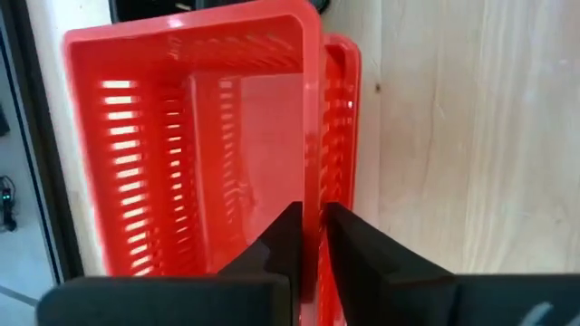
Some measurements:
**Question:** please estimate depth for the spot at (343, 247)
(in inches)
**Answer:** About 3.3 in.

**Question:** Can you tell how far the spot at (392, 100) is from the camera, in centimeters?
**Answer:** Depth: 16.8 cm.

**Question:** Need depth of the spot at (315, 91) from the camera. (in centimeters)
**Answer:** Somewhere near 7.8 cm.

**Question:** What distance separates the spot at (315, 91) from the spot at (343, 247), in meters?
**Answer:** That's roughly 0.044 m.

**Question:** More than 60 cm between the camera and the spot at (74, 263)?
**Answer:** no

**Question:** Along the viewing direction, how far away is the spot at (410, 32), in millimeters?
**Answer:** Looks like 157 mm.

